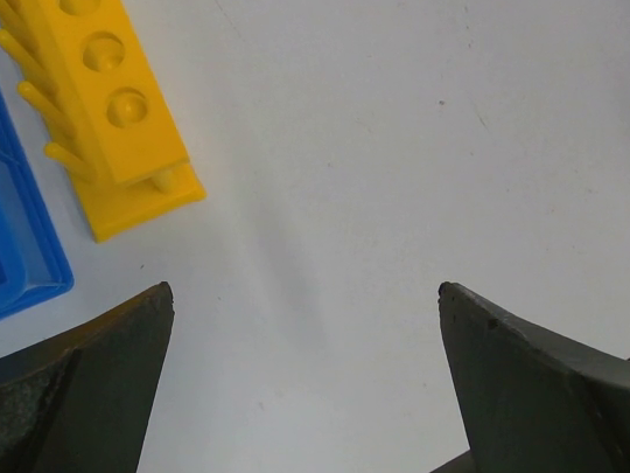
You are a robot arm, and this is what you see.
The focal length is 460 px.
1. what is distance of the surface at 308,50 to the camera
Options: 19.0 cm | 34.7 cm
34.7 cm
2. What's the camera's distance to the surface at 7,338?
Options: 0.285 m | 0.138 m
0.285 m
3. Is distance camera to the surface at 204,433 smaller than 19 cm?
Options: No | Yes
No
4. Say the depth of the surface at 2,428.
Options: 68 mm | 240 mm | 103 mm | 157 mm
68 mm
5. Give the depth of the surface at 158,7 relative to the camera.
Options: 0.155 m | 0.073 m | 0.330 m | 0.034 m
0.330 m
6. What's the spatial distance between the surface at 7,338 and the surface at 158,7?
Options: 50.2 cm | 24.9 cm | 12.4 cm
24.9 cm
